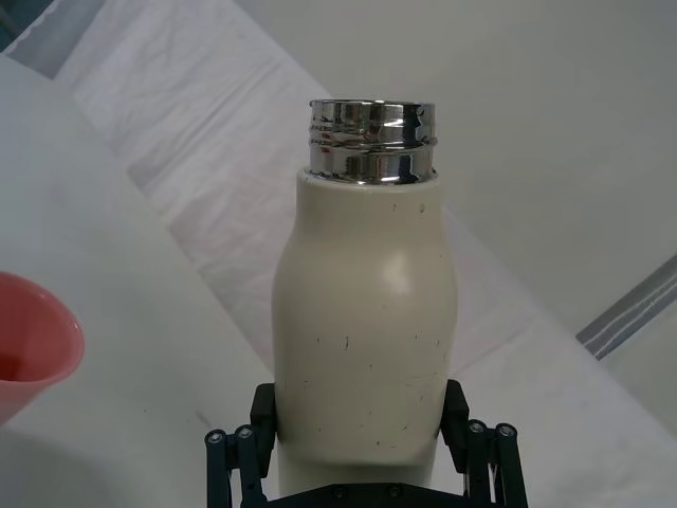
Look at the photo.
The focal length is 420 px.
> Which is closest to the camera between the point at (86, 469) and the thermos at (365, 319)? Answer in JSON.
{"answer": "thermos at (365, 319)"}
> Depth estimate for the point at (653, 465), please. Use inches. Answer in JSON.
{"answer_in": 17.9}
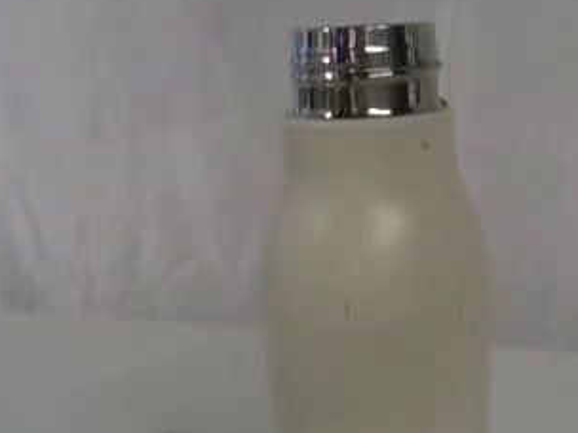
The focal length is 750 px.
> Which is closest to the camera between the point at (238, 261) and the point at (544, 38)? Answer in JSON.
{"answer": "point at (544, 38)"}
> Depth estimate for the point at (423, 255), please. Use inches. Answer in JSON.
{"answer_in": 7.1}
